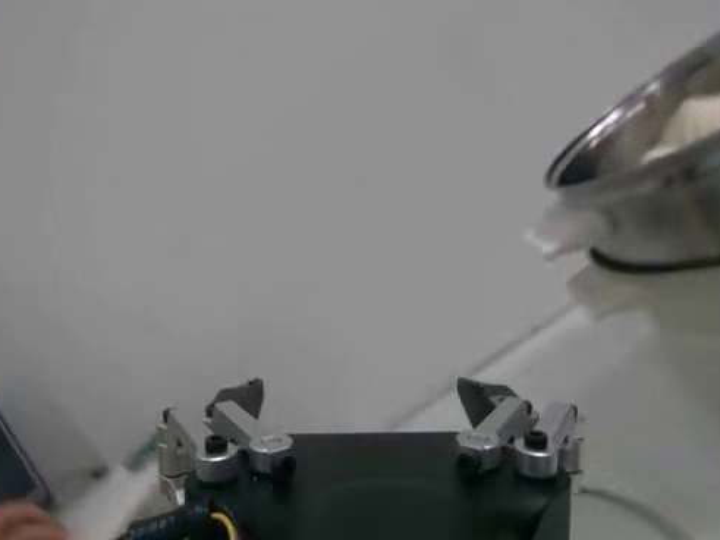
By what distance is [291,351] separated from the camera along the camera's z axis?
2.286ft

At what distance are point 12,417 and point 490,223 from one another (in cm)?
78.2

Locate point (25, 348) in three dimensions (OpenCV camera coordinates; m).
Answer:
(-0.510, 0.120, 0.703)

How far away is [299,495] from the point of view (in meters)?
0.14

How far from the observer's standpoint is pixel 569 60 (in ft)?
2.04

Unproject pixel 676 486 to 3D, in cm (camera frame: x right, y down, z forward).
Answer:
(22.8, 15.6, 35.3)

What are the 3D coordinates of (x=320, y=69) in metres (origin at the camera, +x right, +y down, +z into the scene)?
(-0.052, -0.259, 0.624)

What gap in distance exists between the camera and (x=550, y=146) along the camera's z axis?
64.1 cm

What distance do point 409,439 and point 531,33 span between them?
60.3 cm

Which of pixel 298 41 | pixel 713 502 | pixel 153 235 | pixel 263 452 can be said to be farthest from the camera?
pixel 153 235

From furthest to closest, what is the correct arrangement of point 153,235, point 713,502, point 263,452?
point 153,235 → point 713,502 → point 263,452

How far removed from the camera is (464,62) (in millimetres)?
623

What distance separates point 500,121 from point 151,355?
59.2 centimetres

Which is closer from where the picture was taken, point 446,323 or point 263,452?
point 263,452

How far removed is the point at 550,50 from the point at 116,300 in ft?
2.24

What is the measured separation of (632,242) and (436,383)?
1.405 ft

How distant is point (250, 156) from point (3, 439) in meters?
0.54

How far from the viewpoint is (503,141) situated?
2.101 ft

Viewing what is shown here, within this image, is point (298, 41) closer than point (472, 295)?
Yes

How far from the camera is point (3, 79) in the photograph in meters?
0.63

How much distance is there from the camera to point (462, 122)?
2.088 feet

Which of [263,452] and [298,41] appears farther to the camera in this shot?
[298,41]

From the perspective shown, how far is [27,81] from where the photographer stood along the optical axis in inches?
24.89
